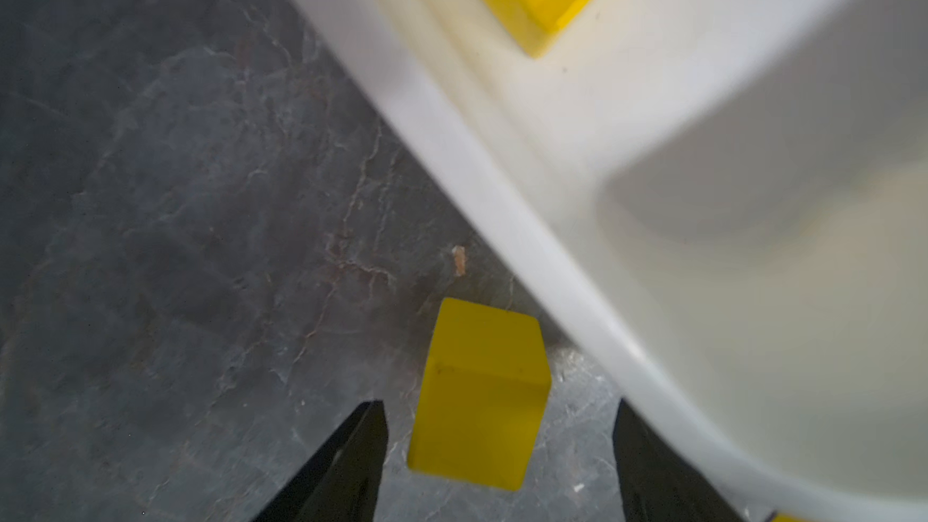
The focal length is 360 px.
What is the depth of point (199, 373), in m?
0.111
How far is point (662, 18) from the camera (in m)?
0.088
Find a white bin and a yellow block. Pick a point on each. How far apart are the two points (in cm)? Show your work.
White bin: at (732, 177), depth: about 9.6 cm
Yellow block: at (487, 379), depth: about 8.1 cm
Gap in the image plane: about 7.9 cm
Depth gap = 9.6 - 8.1 = 1.5 cm
Total distance = sqrt(gap in the image plane^2 + depth gap^2) = sqrt(7.9^2 + 1.5^2) = 8.0 cm
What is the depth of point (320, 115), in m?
0.094
